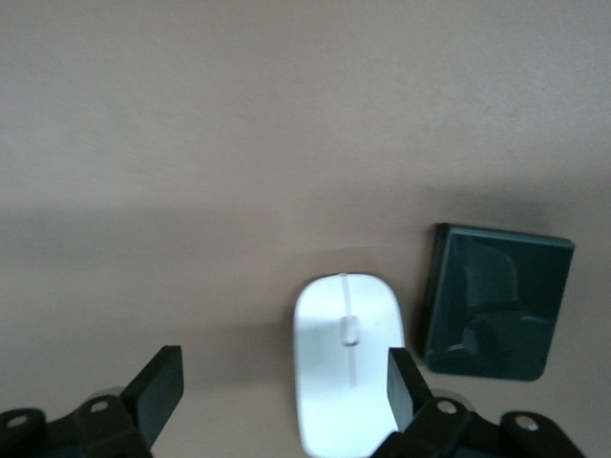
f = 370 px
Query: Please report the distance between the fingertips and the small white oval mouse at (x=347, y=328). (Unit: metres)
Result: The fingertips are 0.041 metres from the small white oval mouse at (x=347, y=328).
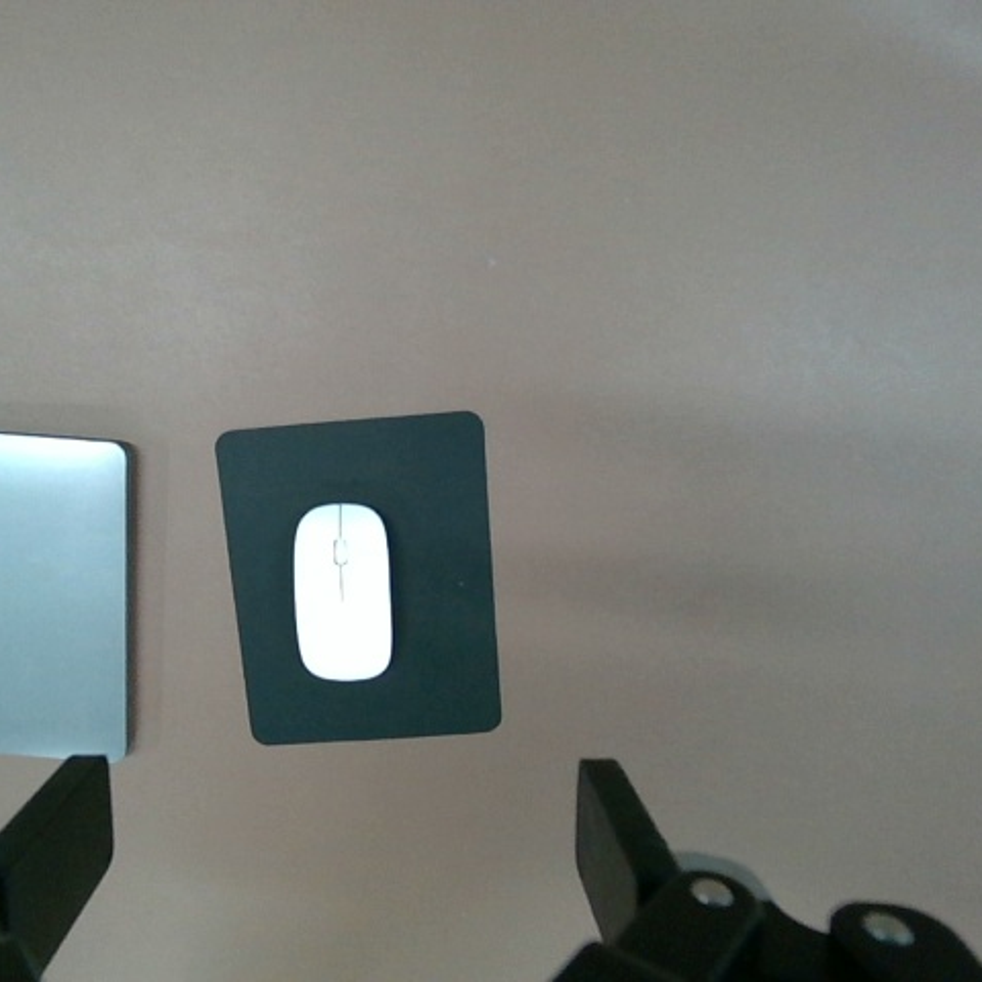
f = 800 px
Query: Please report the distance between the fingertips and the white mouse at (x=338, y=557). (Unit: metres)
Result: The fingertips are 0.316 metres from the white mouse at (x=338, y=557).
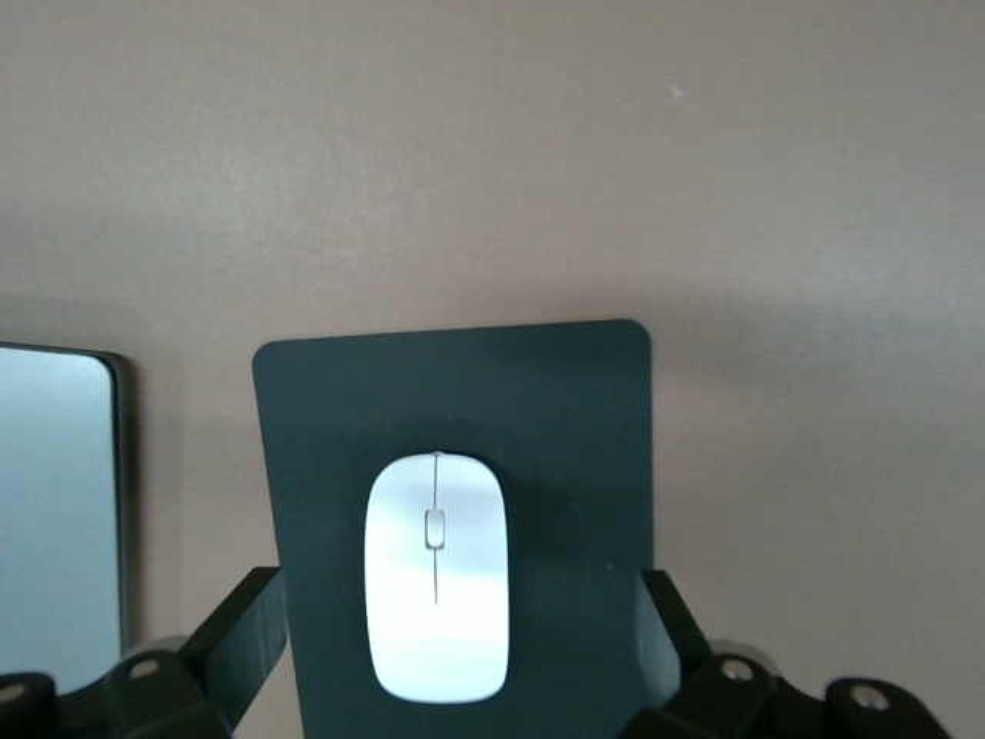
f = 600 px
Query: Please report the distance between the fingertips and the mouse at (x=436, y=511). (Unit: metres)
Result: The fingertips are 0.077 metres from the mouse at (x=436, y=511).
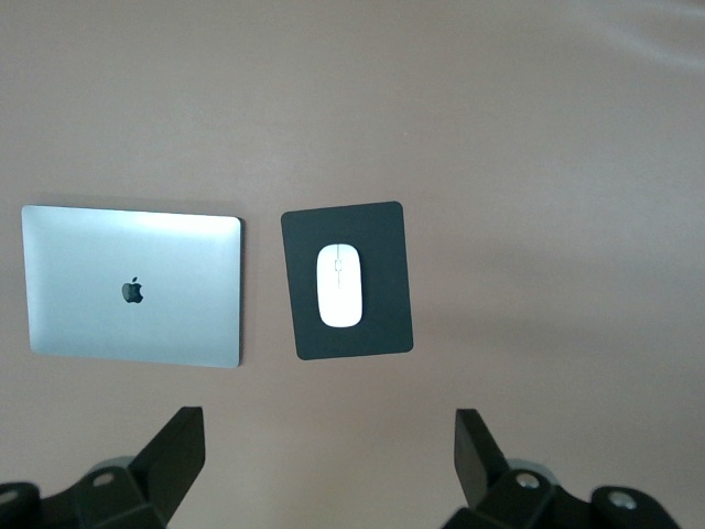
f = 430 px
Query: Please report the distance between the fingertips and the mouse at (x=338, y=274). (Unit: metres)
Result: The fingertips are 0.406 metres from the mouse at (x=338, y=274).
